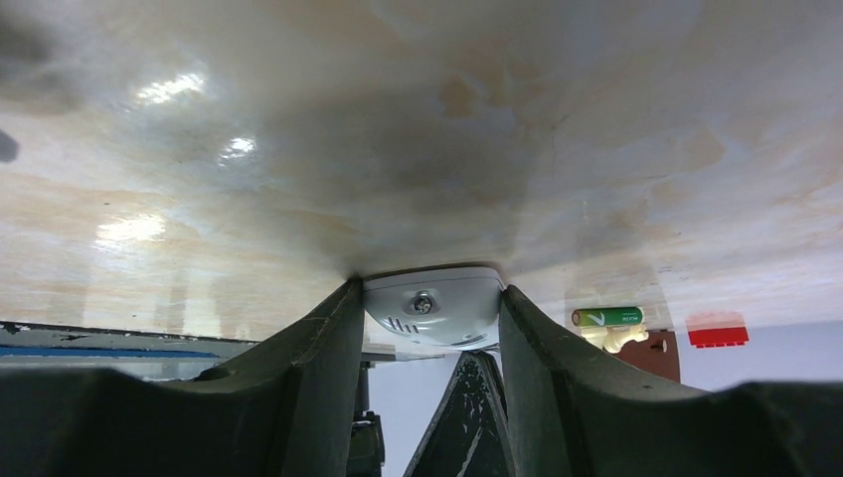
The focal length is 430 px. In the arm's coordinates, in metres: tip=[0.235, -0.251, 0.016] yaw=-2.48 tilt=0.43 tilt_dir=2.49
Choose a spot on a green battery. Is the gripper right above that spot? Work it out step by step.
Green battery: pixel (592, 317)
Going straight down, the gripper lands at: (428, 294)
Offset right in the image ~ 0.101 m
Offset up in the image ~ -0.114 m
Image right, in the arm's axes = (cos(yaw), sin(yaw)) = (cos(-2.48), sin(-2.48)) = (-0.789, -0.614)
Image up, in the arm's axes = (-sin(yaw), cos(yaw)) = (0.614, -0.789)
Move = offset right * image right + offset up * image up = 0.101 * (-0.789, -0.614) + (-0.114) * (0.614, -0.789) = (-0.150, 0.028) m
Target = tip + move = (0.235, -0.251) + (-0.150, 0.028) = (0.085, -0.223) m
Distance to move = sqrt((-0.150)**2 + 0.028**2) = 0.153 m
Lined up (within 0.02 m)? 0.153 >= 0.02, so no
